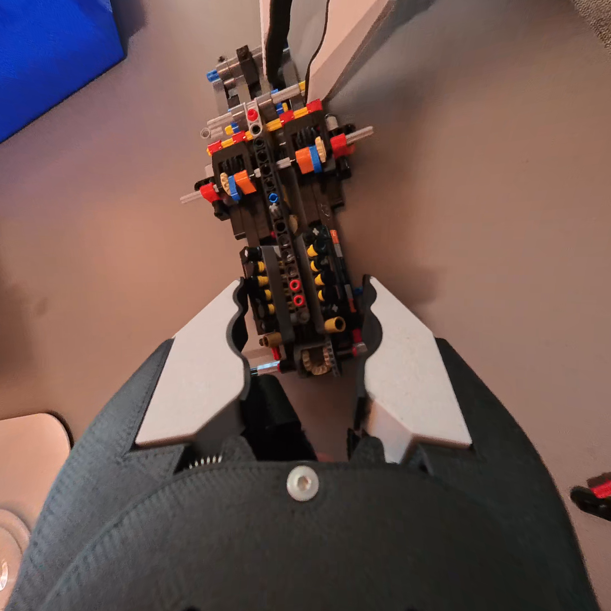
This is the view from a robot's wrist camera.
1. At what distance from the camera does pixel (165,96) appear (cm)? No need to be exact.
~20 cm.
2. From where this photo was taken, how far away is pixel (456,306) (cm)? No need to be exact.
~14 cm.
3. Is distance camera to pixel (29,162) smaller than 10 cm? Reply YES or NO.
NO.
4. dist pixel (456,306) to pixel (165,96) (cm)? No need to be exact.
~26 cm.
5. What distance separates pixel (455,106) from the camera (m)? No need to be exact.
~0.15 m.
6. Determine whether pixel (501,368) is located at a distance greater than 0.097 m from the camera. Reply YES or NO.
YES.
